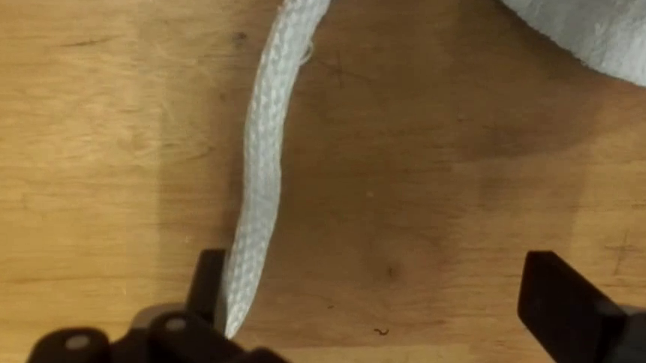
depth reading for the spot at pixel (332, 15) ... 19.1 cm.
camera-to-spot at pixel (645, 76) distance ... 18.3 cm.
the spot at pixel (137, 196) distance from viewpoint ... 19.9 cm.
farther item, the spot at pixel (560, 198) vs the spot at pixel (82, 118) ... The spot at pixel (560, 198).
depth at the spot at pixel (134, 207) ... 19.9 cm.
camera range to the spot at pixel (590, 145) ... 21.5 cm.
